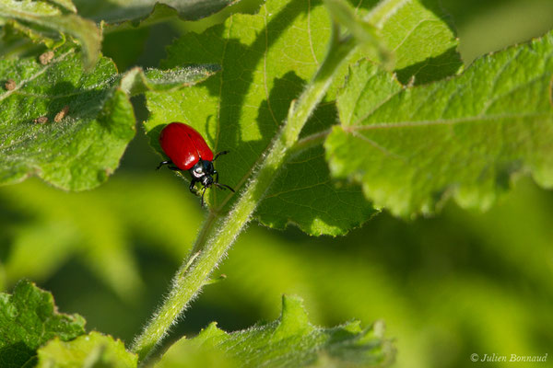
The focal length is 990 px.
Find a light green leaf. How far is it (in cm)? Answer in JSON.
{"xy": [165, 78], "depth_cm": 11.8}
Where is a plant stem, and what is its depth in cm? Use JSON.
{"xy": [243, 205], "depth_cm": 11.7}
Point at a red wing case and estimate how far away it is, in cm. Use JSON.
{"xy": [183, 145], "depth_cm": 14.2}
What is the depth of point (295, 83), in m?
0.130
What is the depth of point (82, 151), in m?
0.111
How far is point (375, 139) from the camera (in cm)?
11.0
